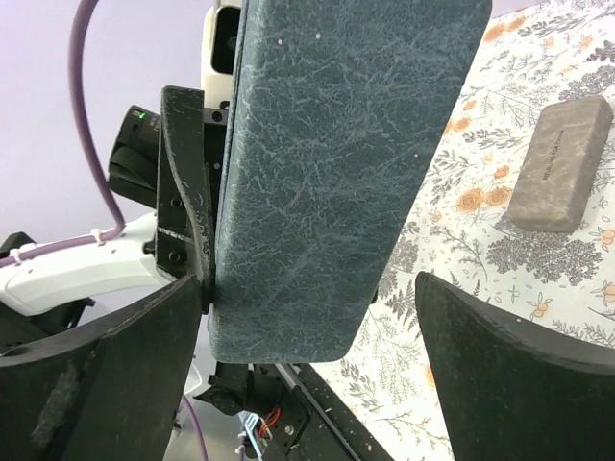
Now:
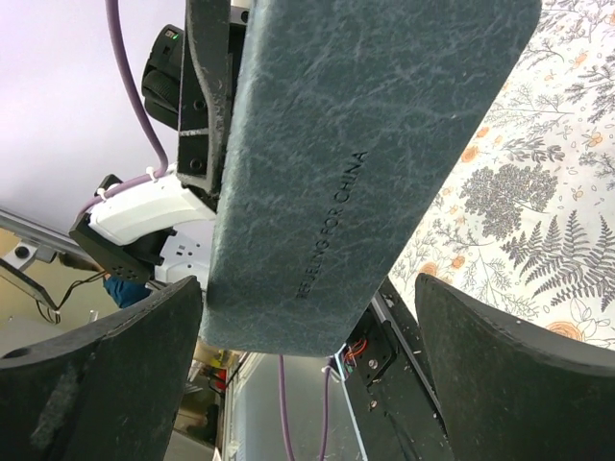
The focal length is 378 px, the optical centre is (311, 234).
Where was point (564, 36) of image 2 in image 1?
hidden
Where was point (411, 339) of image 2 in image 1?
[321, 399]
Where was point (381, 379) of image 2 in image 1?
[298, 444]
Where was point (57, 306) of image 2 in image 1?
out of view
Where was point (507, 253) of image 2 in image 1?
[391, 307]
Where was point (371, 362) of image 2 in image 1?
[287, 429]
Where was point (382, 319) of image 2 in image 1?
[292, 385]
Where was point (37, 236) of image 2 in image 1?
out of view
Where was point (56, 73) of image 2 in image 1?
out of view
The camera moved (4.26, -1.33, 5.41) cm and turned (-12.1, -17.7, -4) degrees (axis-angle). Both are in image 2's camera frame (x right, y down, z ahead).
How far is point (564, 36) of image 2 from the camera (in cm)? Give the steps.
In image 1: hidden, so can't triangulate
Depth ≈ 51.8 cm
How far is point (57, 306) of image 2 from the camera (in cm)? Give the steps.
In image 1: out of view, so can't triangulate
Depth ≈ 85.5 cm
